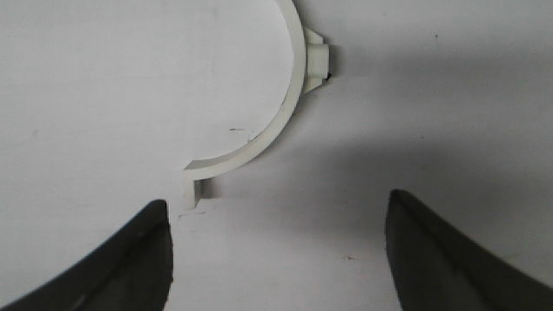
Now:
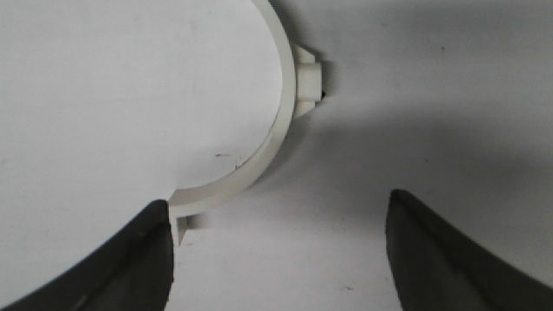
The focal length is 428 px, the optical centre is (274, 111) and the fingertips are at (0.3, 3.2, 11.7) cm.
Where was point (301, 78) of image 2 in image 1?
[311, 57]
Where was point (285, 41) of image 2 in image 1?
[298, 26]
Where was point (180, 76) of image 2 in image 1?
[200, 57]
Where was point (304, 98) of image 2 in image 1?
[312, 74]
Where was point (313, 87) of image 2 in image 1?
[321, 65]
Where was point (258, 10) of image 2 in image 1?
out of view
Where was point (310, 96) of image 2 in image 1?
[318, 74]
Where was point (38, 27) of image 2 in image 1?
[76, 11]
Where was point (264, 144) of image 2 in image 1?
[274, 119]
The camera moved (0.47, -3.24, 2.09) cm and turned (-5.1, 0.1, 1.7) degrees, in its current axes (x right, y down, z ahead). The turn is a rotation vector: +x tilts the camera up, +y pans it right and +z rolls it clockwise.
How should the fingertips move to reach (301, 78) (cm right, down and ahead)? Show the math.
Same point in image 1: (311, 57)
Lens distortion: small
Corrected for the turn = (311, 57) rotated by (5.1, -0.1, -1.7) degrees = (309, 17)
Parallax in y = 17 - 78 = -61 px
Pixels from centre = 17 - 111 = -94 px
Depth = (focal length × move down - pixels from centre × move ahead) / parallax = (428 × (-3.24) - (-94) × 2.09) / (-61) = (-1386.72 - (-196.46)) / (-61) = -1190.26 / (-61) = 19.5 cm
Right of the camera = (x - centre x) × depth / focal length = (301 - 274) × 19.5 / 428 = 1.2 cm
Down from the camera = (y - centre y) × depth / focal length = (78 - 111) × 19.5 / 428 = -1.5 cm
From the fingertips = (right, down, depth) - fingertips = (1.2, -1.5, 19.5) - (0.3, 3.2, 11.7) = (0.9, -4.7, 7.8) cm
Between the fingers? no
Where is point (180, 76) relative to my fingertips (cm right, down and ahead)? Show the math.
Same point in image 1: (200, 57)
Lens distortion: small
Corrected for the turn = (200, 57) rotated by (5.1, -0.1, -1.7) degrees = (196, 20)
Parallax in y = 20 - 76 = -56 px
Pixels from centre = 20 - 111 = -91 px
Depth = (focal length × move down - pixels from centre × move ahead) / parallax = (428 × (-3.24) - (-91) × 2.09) / (-56) = (-1386.72 - (-190.19)) / (-56) = -1196.53 / (-56) = 21.4 cm
Right of the camera = (x - centre x) × depth / focal length = (180 - 274) × 21.4 / 428 = -4.7 cm
Down from the camera = (y - centre y) × depth / focal length = (76 - 111) × 21.4 / 428 = -1.8 cm
From the fingertips = (right, down, depth) - fingertips = (-4.7, -1.8, 21.4) - (0.3, 3.2, 11.7) = (-5.0, -5.0, 9.7) cm
Between the fingers? no
